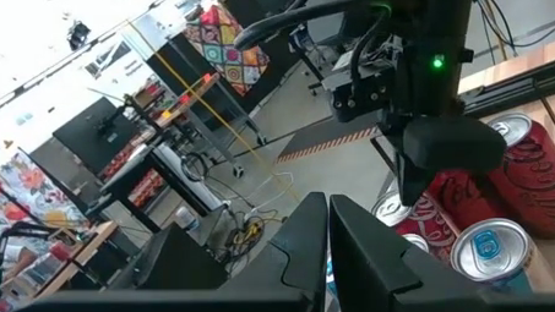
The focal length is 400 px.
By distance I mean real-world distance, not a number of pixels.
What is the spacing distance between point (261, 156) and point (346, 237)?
4.321 metres

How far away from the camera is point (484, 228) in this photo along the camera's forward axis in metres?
0.277

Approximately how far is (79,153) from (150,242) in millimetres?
877

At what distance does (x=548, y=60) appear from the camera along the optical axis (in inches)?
26.09

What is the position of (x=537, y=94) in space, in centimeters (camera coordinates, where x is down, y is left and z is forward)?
(-9.9, -42.0, 61.8)

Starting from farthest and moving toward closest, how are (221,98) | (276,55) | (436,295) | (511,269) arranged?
(276,55), (221,98), (511,269), (436,295)

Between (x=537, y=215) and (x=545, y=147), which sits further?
(x=537, y=215)

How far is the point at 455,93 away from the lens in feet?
1.034

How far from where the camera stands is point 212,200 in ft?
11.780

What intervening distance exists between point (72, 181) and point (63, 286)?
58.54 inches

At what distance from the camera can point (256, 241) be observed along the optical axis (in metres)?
2.933

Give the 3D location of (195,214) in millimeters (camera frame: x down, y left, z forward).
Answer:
(533, 744, 3671)

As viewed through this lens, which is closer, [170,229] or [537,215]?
[537,215]

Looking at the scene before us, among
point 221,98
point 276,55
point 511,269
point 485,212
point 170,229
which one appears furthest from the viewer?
point 276,55

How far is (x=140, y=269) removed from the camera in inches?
92.55

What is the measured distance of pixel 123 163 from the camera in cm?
325.2

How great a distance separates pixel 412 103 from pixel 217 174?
449.5cm

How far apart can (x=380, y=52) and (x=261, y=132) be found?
4.652 meters

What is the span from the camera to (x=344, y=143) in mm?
3212

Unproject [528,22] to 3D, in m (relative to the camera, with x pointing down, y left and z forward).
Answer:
(-0.922, -1.737, 2.627)

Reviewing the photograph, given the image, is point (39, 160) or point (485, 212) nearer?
point (485, 212)

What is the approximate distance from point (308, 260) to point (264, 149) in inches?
174.91

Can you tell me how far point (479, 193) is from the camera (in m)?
0.385
